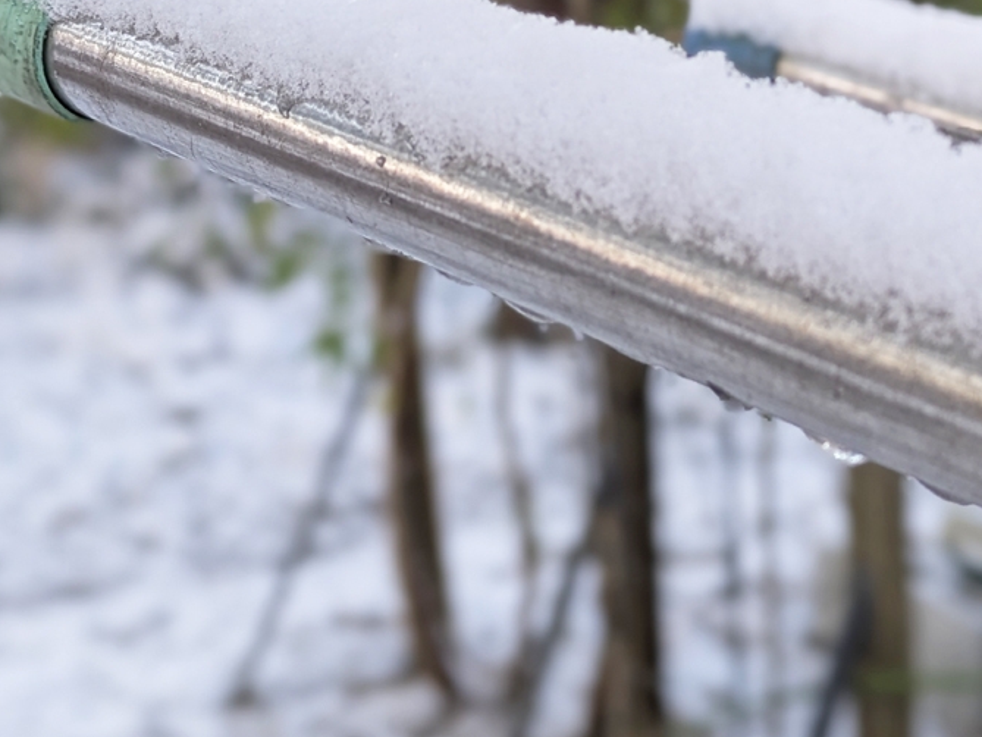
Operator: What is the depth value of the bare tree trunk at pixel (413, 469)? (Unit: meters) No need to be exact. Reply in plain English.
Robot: In this image, the depth of the bare tree trunk at pixel (413, 469) is roughly 3.33 m.
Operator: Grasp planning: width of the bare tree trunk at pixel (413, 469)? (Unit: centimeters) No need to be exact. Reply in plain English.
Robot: To grasp the bare tree trunk at pixel (413, 469), the gripper must open about 6 cm.
